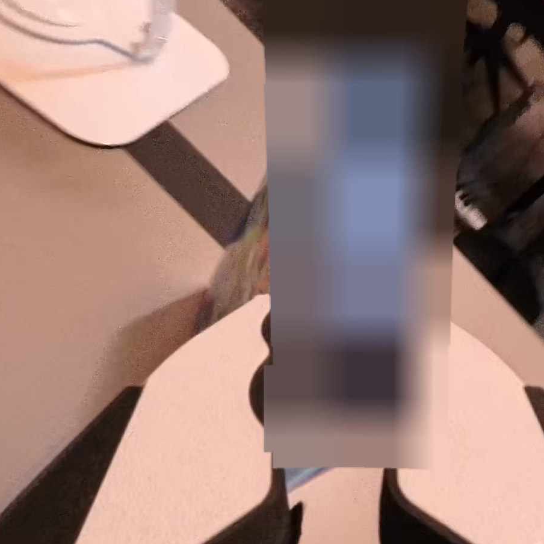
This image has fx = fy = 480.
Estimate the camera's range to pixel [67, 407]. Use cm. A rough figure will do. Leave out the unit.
25

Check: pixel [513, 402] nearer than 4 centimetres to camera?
no

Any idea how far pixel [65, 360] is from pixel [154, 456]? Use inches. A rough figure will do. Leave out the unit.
8

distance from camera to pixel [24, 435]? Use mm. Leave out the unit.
238

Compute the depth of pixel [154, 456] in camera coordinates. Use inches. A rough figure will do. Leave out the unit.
3

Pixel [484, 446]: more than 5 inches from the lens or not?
no

